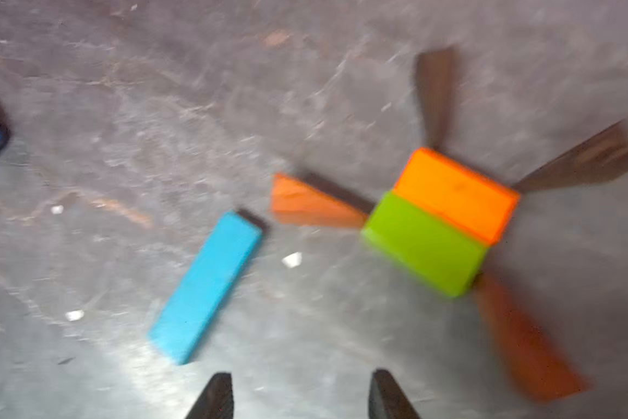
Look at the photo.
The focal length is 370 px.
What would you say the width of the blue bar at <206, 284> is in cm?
Approx. 2.9 cm

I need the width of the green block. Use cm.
Approx. 3.2 cm

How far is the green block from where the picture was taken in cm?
Approx. 20.8 cm

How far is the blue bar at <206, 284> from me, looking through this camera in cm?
Approx. 23.3 cm

